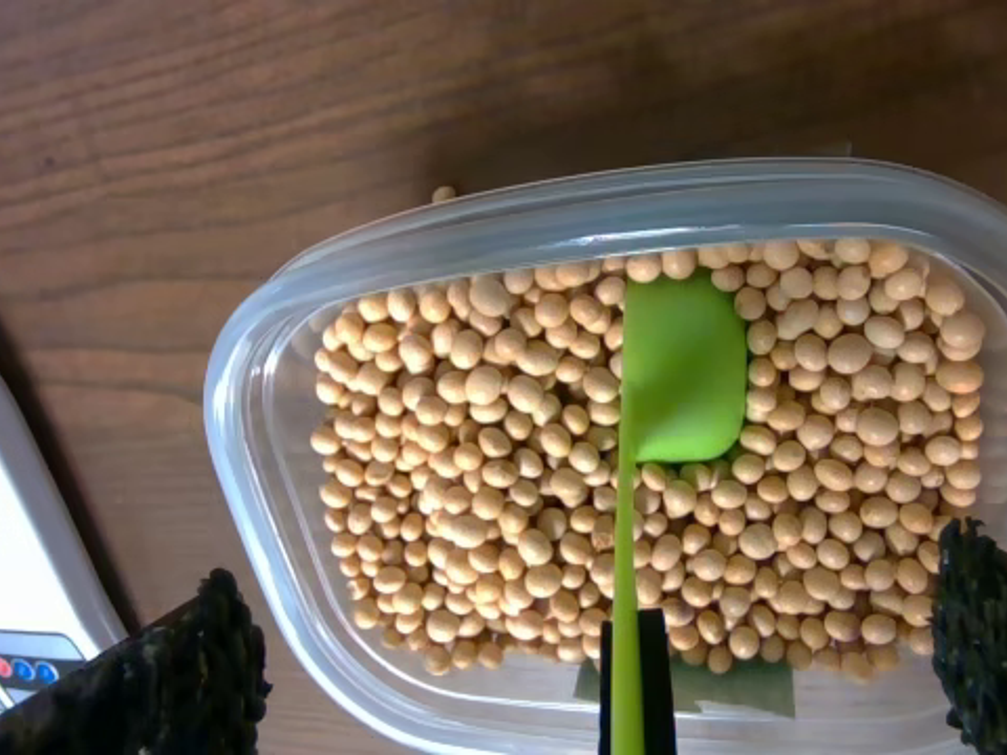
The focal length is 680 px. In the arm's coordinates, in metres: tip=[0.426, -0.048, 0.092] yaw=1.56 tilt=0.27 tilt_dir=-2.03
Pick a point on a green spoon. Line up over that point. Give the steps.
Green spoon: at (682, 418)
Where the gripper would land: (631, 469)
Error right in the picture ≈ 0.010 m
Error up in the picture ≈ 0.013 m
Picture right, in the arm's axes = (cos(yaw), sin(yaw)) = (cos(1.56), sin(1.56)) = (0.011, 1.000)
Picture up, in the arm's axes = (-sin(yaw), cos(yaw)) = (-1.000, 0.011)
Move = error right · picture right + error up · picture up = 0.010 · (0.011, 1.000) + 0.013 · (-1.000, 0.011) = (-0.013, 0.010) m
Target = tip + move = (0.426, -0.048) + (-0.013, 0.010) = (0.413, -0.038) m
Length of the move = √((-0.013)² + 0.010²) = 0.016 m
Lined up already (within 0.02 m)? 0.016 < 0.02, so yes
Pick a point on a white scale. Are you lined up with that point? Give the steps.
White scale: at (11, 615)
Where the gripper would land: (631, 469)
Error right in the picture ≈ -0.254 m
Error up in the picture ≈ -0.113 m
Picture right, in the arm's axes = (cos(yaw), sin(yaw)) = (cos(1.56), sin(1.56)) = (0.011, 1.000)
Picture up, in the arm's axes = (-sin(yaw), cos(yaw)) = (-1.000, 0.011)
Move = error right · picture right + error up · picture up = -0.254 · (0.011, 1.000) + (-0.113) · (-1.000, 0.011) = (0.110, -0.255) m
Target = tip + move = (0.426, -0.048) + (0.110, -0.255) = (0.536, -0.303) m
Length of the move = √(0.110² + (-0.255)²) = 0.278 m
Lined up (within 0.02 m)? 0.278 ≥ 0.02, so no
